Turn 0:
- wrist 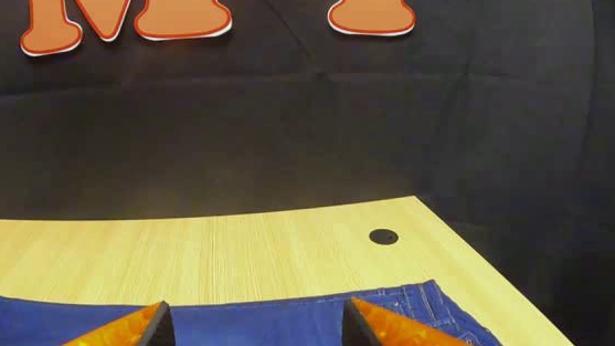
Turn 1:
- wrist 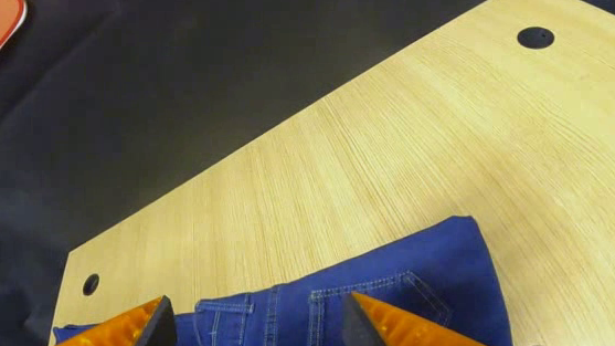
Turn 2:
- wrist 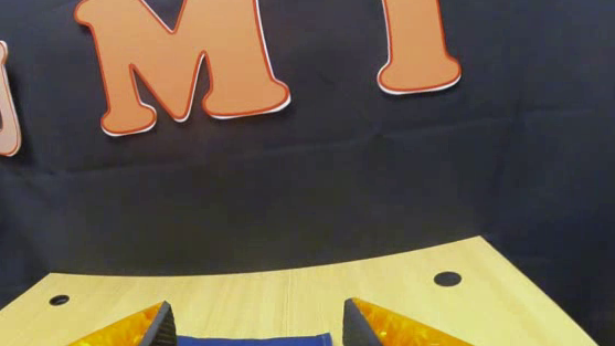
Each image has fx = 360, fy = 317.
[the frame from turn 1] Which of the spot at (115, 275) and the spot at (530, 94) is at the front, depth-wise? The spot at (530, 94)
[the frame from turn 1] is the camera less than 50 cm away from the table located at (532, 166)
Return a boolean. True
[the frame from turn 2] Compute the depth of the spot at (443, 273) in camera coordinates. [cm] 63.6 cm
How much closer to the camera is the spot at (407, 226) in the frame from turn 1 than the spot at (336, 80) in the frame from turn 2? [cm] 26.3 cm
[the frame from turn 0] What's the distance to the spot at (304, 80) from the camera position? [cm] 55.9 cm
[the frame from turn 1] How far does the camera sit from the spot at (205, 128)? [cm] 50.1 cm
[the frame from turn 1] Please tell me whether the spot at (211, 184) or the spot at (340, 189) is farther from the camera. The spot at (211, 184)
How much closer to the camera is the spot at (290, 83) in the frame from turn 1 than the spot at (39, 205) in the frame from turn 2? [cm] 16.1 cm
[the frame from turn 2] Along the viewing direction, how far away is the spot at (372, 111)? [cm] 63.1 cm
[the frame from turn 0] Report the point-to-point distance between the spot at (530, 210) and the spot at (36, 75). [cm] 103.4 cm
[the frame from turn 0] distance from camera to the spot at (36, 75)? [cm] 43.3 cm
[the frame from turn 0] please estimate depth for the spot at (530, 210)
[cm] 69.5 cm
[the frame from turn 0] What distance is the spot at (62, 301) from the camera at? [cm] 39.4 cm
